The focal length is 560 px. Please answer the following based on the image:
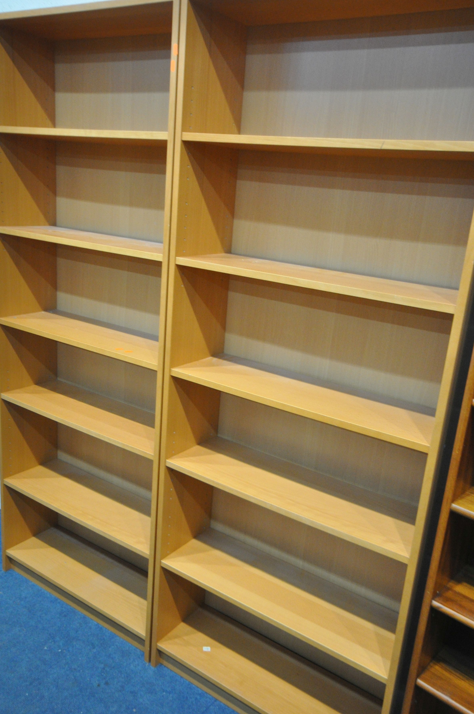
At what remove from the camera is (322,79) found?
5.50 ft

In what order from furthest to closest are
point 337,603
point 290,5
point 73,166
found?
point 73,166, point 337,603, point 290,5

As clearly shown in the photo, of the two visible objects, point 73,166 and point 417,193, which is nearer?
point 417,193

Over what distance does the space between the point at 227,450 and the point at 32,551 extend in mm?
1183

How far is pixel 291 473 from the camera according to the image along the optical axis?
1.89 meters

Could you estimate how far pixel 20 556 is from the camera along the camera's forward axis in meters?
2.52

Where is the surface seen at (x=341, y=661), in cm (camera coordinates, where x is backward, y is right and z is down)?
(-202, 38, 111)

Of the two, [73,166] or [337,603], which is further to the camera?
[73,166]

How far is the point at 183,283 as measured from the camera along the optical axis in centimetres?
177

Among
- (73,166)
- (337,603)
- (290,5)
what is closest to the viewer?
(290,5)

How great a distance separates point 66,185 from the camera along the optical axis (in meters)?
2.34

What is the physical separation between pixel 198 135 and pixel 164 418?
0.87 metres

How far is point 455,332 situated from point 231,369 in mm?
788

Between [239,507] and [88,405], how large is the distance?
762 millimetres

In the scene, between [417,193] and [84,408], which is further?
[84,408]

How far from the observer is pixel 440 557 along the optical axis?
4.54 feet

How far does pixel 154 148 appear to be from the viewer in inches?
80.8

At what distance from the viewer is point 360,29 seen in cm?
159

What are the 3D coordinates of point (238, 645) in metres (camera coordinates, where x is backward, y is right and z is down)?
(-2.13, 0.00, 1.10)

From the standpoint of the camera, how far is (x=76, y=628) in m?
2.26

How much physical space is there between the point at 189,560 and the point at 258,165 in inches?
54.6

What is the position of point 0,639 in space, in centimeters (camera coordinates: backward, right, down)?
(-218, -92, 110)

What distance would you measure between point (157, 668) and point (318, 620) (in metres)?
0.72
